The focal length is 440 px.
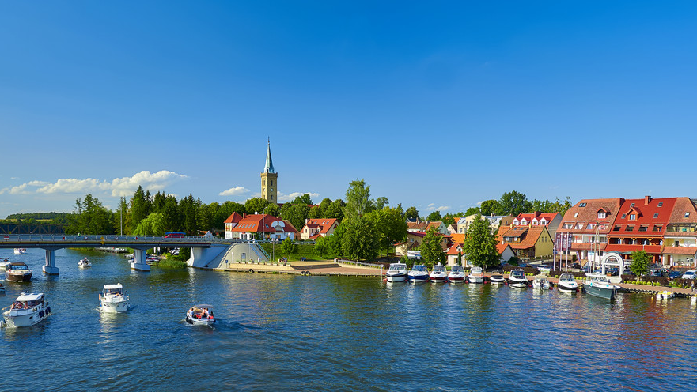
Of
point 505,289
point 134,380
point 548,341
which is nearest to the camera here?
point 134,380

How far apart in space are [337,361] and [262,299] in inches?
1245

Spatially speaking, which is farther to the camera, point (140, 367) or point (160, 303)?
point (160, 303)

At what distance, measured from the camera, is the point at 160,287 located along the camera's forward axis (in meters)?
80.8

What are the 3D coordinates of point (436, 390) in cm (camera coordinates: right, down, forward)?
(639, 1400, 3111)

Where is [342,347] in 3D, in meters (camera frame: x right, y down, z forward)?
(-0.44, 14.33, 41.49)

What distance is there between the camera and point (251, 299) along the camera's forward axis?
66.4m

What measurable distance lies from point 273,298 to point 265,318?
1398 centimetres

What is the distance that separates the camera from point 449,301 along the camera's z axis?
63.8 meters

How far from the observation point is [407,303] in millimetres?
62290

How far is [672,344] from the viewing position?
4005 centimetres

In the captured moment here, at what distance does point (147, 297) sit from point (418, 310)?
4149 cm

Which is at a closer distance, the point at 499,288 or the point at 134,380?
the point at 134,380

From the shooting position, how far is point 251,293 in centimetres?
7229

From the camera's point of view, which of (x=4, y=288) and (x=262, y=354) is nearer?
(x=262, y=354)

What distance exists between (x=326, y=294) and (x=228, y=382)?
3755 centimetres

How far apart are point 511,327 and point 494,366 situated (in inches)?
519

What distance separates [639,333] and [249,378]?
39323 millimetres

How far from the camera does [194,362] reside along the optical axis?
1497 inches

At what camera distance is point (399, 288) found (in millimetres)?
78260

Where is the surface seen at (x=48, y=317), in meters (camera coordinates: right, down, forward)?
(-35.27, 14.53, 55.29)

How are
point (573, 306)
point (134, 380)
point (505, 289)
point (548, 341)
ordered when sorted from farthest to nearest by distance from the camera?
point (505, 289) > point (573, 306) > point (548, 341) > point (134, 380)

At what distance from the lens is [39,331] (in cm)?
4887
